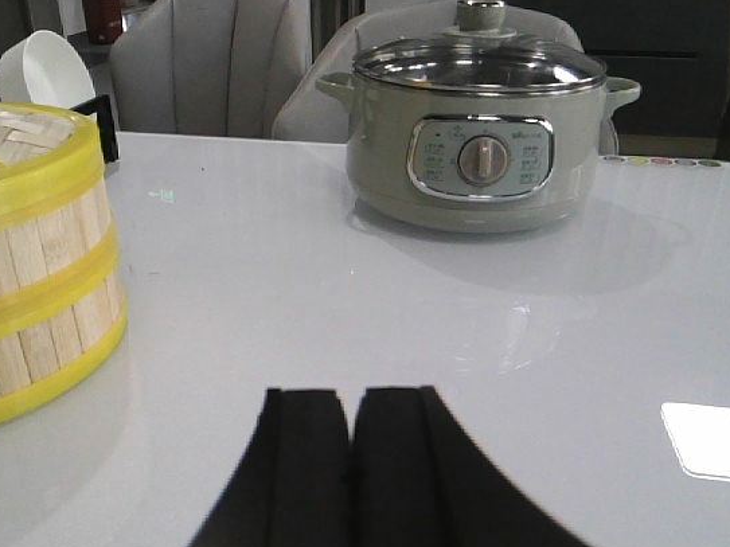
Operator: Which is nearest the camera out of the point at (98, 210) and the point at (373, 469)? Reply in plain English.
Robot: The point at (373, 469) is nearer the lens.
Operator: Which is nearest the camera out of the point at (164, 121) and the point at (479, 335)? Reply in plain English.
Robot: The point at (479, 335) is nearer the lens.
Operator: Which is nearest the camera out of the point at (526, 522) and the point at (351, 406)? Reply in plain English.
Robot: The point at (526, 522) is nearer the lens.
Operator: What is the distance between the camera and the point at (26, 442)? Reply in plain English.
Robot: Roughly 368 mm.
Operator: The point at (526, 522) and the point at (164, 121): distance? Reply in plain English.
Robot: Close to 1606 mm.
